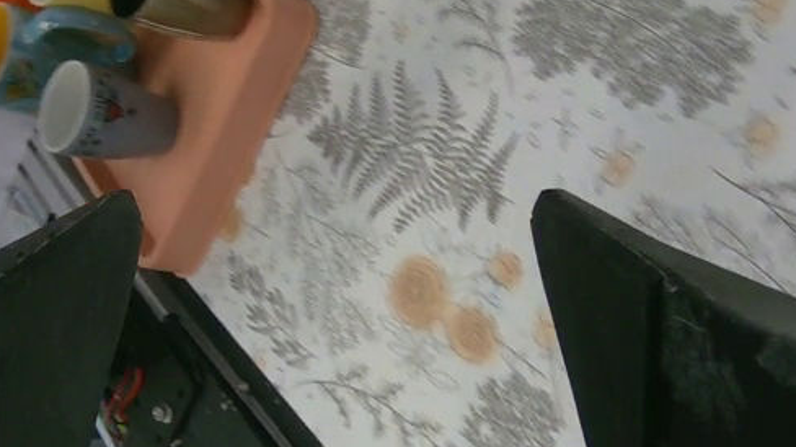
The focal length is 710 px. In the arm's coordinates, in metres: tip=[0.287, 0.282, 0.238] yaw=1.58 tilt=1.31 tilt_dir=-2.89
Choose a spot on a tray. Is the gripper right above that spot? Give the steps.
Tray: at (224, 79)
Going straight down, the gripper lands at: (688, 286)
Error right in the picture ≈ -0.297 m
Error up in the picture ≈ 0.174 m
Picture right, in the arm's axes = (cos(yaw), sin(yaw)) = (cos(1.58), sin(1.58)) = (-0.009, 1.000)
Picture up, in the arm's axes = (-sin(yaw), cos(yaw)) = (-1.000, -0.009)
Move = error right × picture right + error up × picture up = -0.297 × (-0.009, 1.000) + 0.174 × (-1.000, -0.009) = (-0.171, -0.299) m
Goal = tip + move = (0.287, 0.282) + (-0.171, -0.299) = (0.116, -0.017) m
Length of the move = √((-0.171)² + (-0.299)²) = 0.344 m
Lined up (within 0.02 m)? 0.344 ≥ 0.02, so no
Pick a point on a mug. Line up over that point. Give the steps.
Mug: at (105, 118)
Going straight down, the gripper lands at: (688, 286)
Error right in the picture ≈ -0.334 m
Error up in the picture ≈ 0.133 m
Picture right, in the arm's axes = (cos(yaw), sin(yaw)) = (cos(1.58), sin(1.58)) = (-0.009, 1.000)
Picture up, in the arm's axes = (-sin(yaw), cos(yaw)) = (-1.000, -0.009)
Move = error right × picture right + error up × picture up = -0.334 × (-0.009, 1.000) + 0.133 × (-1.000, -0.009) = (-0.130, -0.335) m
Goal = tip + move = (0.287, 0.282) + (-0.130, -0.335) = (0.157, -0.053) m
Length of the move = √((-0.130)² + (-0.335)²) = 0.359 m
Lined up before moving (within 0.02 m)? 0.359 ≥ 0.02, so no
